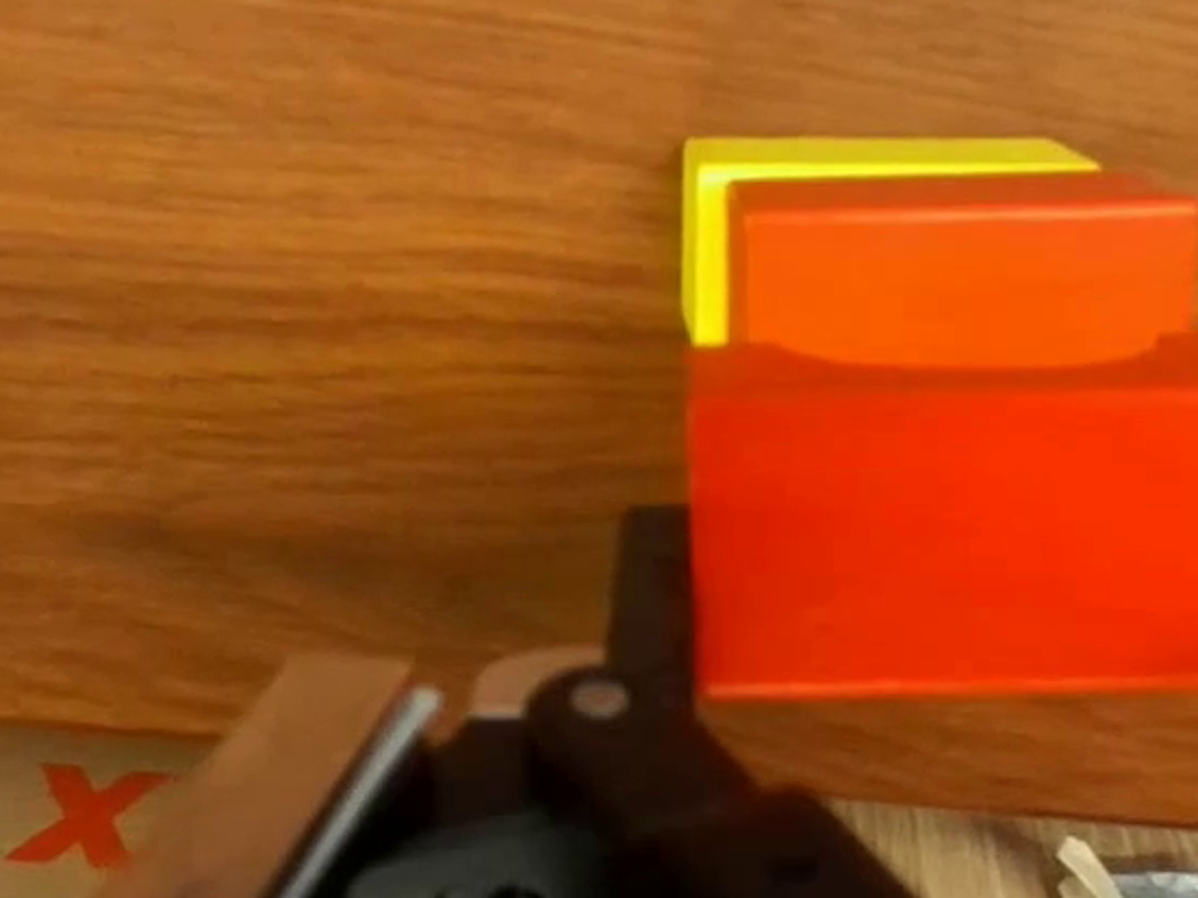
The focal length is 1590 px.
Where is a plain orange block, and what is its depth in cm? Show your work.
Pixel: (975, 528)
Edges: (1018, 369), (1025, 690)
Size in pixels = √((1025 - 1018)² + (690 - 369)²) = 321 px
True size ≈ 3.1 cm
Distance from the camera = focal length · true size / size in pixels = 1590 · 3.1 / 321 = 15.4 cm
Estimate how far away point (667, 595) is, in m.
0.139
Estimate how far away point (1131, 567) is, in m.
0.150
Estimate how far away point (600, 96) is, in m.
0.261
